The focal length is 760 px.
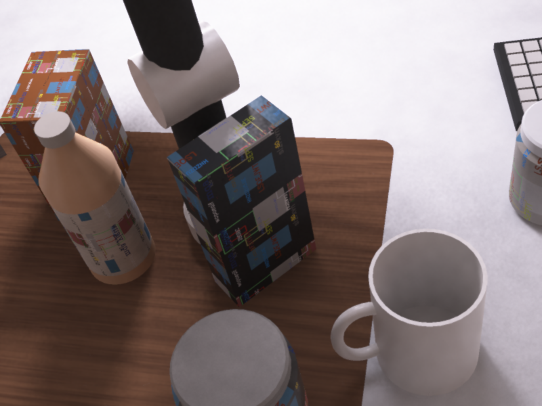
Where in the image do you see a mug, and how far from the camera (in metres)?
(425, 294), 0.652 metres

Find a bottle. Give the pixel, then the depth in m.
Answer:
[93, 201], 0.647 m

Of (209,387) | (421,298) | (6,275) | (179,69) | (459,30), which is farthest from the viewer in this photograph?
(459,30)

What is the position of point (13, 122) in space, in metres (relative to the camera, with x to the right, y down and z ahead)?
(-0.234, -0.073, 0.688)

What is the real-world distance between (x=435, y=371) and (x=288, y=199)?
187 mm

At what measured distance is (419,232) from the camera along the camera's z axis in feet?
1.92

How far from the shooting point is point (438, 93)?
32.92 inches

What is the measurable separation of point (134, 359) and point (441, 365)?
0.903 ft

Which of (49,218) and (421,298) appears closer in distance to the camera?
(421,298)

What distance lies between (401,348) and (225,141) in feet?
0.68

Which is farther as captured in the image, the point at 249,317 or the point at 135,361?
the point at 135,361

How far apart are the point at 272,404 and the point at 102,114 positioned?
0.40 meters

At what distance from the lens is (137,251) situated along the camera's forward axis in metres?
0.72

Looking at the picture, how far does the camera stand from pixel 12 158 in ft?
2.88

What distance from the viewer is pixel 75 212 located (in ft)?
2.14

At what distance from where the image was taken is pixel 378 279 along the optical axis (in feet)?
1.96

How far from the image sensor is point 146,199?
2.635 feet

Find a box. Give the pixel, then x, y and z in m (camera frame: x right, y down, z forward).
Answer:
(246, 198), at (-0.020, -0.004, 0.614)

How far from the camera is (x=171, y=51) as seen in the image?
1.874 ft

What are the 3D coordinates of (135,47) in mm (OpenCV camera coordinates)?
(-174, -201, 974)
